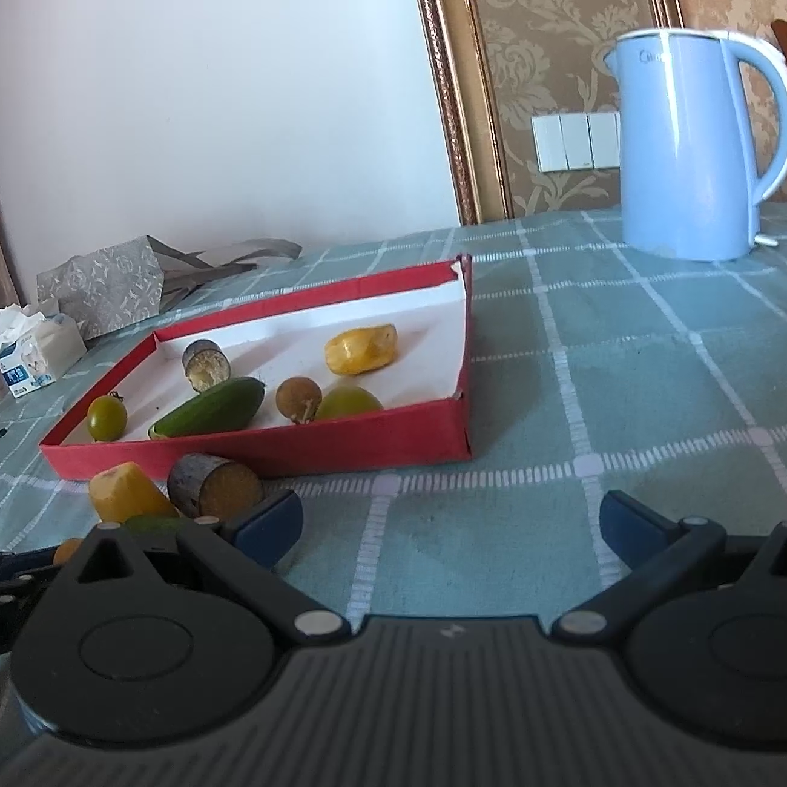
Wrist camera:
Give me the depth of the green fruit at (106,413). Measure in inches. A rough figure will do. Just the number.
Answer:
10
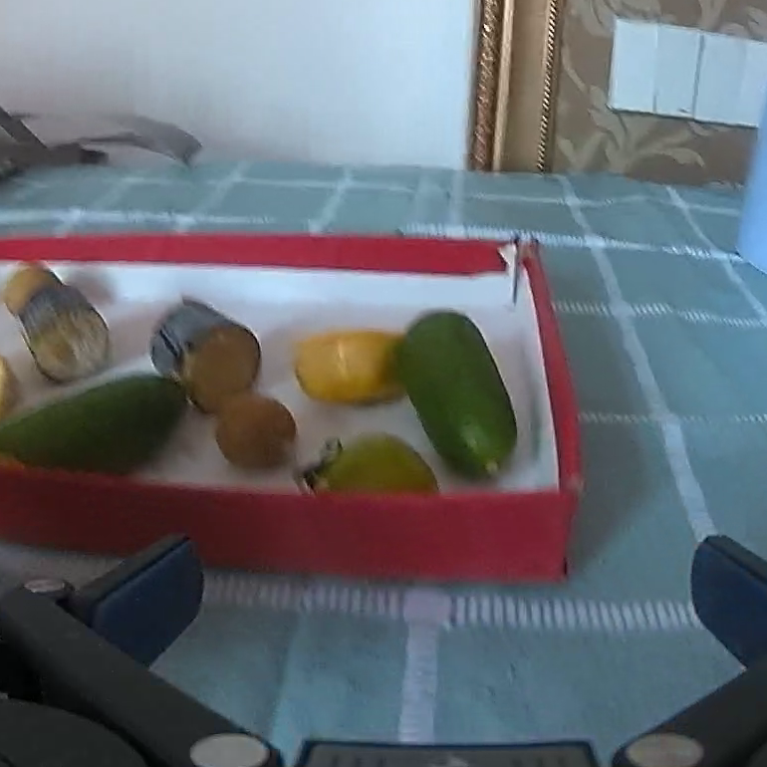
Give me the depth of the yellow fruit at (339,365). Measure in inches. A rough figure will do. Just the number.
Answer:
11
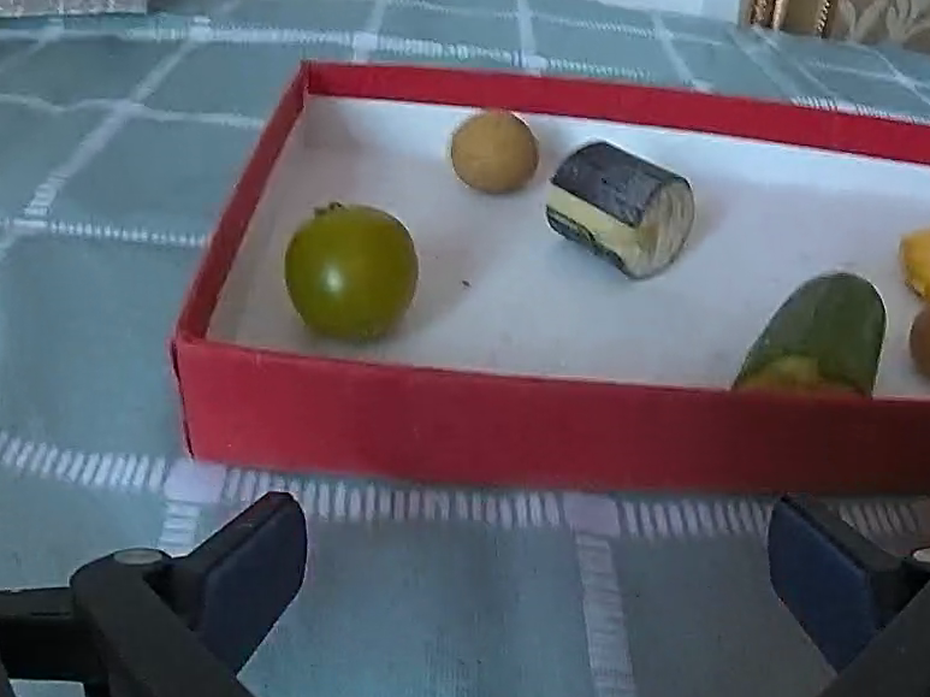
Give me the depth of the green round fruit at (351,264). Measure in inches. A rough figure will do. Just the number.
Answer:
9
